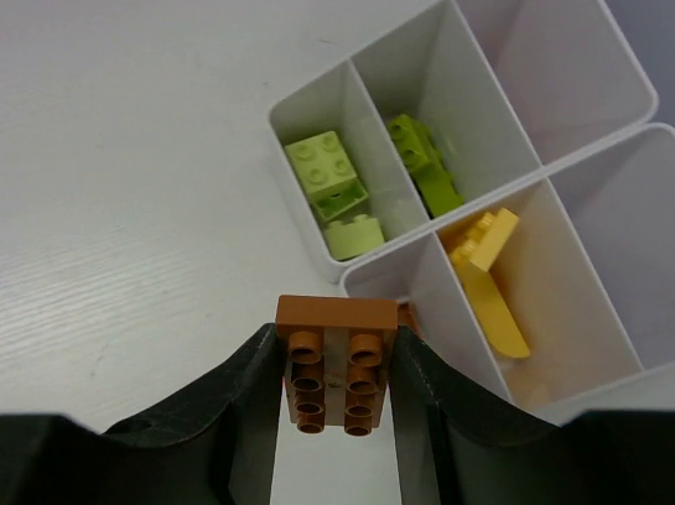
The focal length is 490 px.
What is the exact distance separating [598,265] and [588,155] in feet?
0.29

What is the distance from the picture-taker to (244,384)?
9.6 centimetres

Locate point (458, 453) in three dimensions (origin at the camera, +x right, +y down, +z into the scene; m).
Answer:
(0.015, 0.025, 0.059)

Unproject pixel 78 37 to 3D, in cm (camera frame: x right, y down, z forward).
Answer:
(-17.3, -14.4, 32.7)

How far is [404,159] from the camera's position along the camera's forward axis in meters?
0.27

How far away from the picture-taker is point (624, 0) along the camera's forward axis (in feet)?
1.21

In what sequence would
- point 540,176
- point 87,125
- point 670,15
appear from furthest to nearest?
1. point 670,15
2. point 87,125
3. point 540,176

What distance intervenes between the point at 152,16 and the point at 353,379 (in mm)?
308

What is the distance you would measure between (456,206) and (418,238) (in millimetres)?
71

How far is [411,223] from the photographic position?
24.8 cm

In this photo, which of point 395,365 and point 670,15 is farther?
point 670,15

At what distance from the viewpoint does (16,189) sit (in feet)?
0.99

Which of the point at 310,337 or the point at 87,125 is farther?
the point at 87,125

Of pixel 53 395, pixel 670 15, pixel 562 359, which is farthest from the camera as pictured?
pixel 670 15

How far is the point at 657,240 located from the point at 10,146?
37.1cm

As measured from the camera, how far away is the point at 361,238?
28.0cm

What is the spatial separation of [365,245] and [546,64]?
13.3 cm

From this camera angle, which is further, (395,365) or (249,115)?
(249,115)

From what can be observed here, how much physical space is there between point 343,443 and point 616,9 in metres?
0.38

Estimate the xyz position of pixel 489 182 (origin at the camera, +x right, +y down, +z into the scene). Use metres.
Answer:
(0.080, -0.037, 0.259)

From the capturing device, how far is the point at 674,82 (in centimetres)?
35.3

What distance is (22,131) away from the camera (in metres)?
0.31

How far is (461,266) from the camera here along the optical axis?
22.7 centimetres
